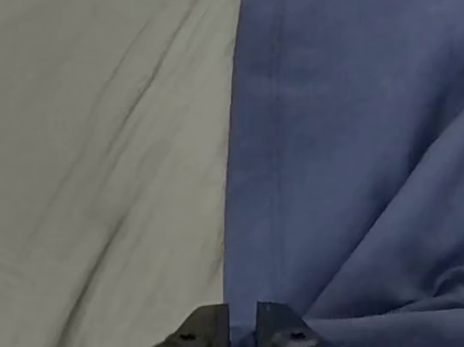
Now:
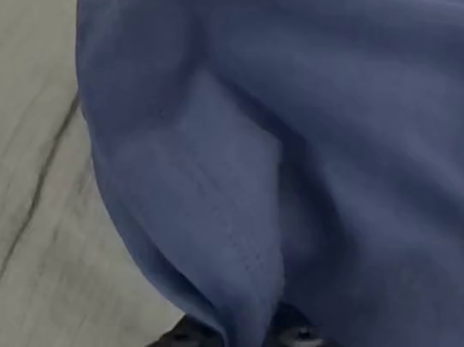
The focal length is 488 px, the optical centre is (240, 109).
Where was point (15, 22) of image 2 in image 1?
out of view
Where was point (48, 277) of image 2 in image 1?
[164, 122]
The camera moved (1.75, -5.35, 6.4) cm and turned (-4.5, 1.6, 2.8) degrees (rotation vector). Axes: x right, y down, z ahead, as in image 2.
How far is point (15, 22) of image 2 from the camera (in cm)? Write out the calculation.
In image 1: out of view, so can't triangulate
Depth ≈ 16.1 cm
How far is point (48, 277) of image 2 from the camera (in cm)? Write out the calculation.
In image 1: (164, 122)
Lens distortion: too large to triangulate
Depth ≈ 12.1 cm
